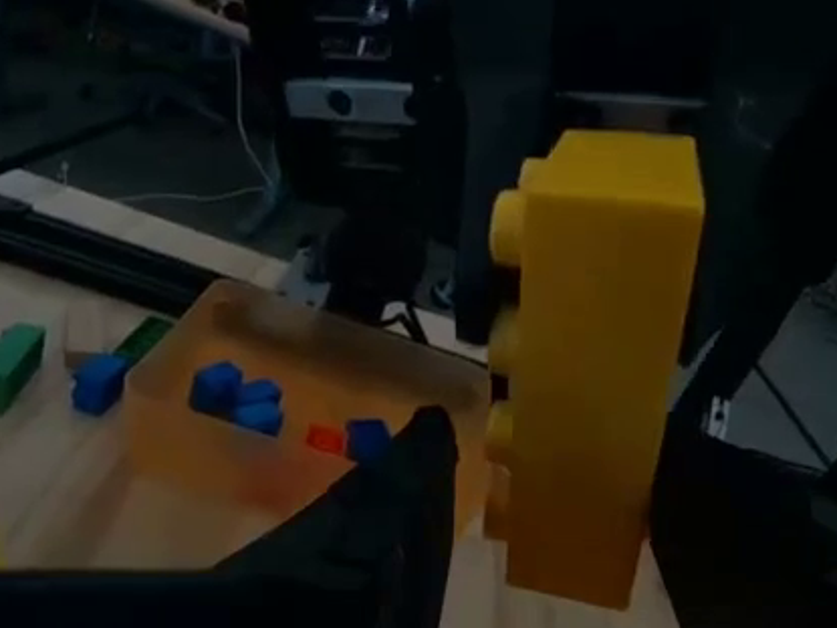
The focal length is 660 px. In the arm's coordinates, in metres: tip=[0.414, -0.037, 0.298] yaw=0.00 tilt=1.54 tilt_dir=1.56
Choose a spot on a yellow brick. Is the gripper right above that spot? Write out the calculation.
Yellow brick: pixel (593, 364)
Where the gripper would land: (553, 442)
Error right in the image: about -0.006 m, ignoring height (the point only appears right of the landing spot because of the viewpoint)
Error up in the image: about -0.020 m, ignoring height (the point only appears above the landing spot because of the viewpoint)
Image right, in the arm's axes = (cos(yaw), sin(yaw)) = (cos(0.00), sin(0.00)) = (1.000, 0.000)
Image up, in the arm's axes = (-sin(yaw), cos(yaw)) = (0.000, 1.000)
Move = error right * image right + error up * image up = -0.006 * (1.000, 0.000) + (-0.020) * (0.000, 1.000) = (-0.006, -0.020) m
Goal = tip + move = (0.414, -0.037) + (-0.006, -0.020) = (0.408, -0.057) m
Length of the move = sqrt((-0.006)^2 + (-0.020)^2) = 0.021 m
Lined up (within 0.02 m)? 0.021 >= 0.02, so no
